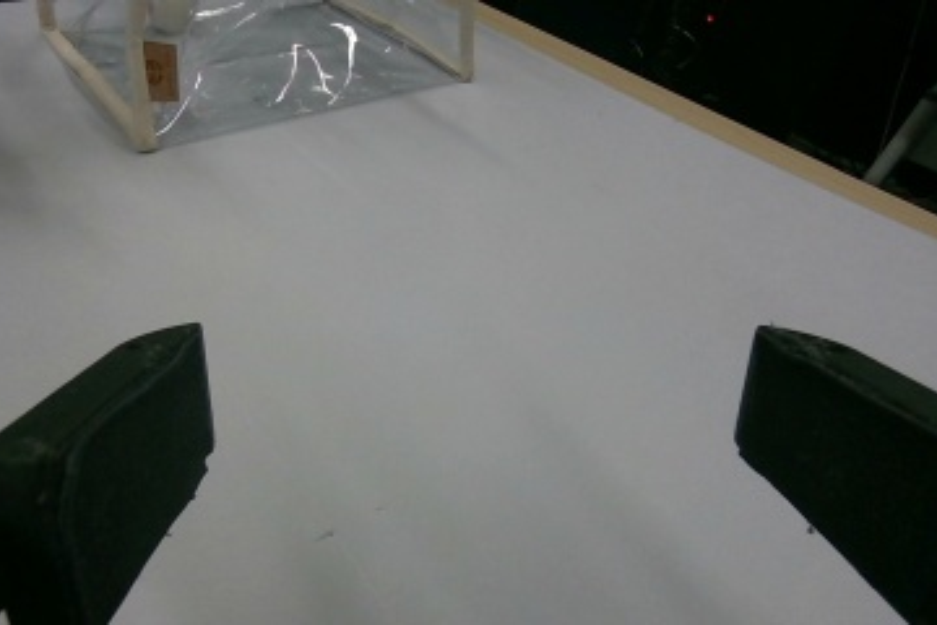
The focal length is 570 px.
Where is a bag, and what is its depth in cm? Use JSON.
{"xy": [266, 50], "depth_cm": 44.4}
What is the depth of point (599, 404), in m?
0.221
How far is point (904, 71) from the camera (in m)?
1.361
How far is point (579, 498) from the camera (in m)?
0.192
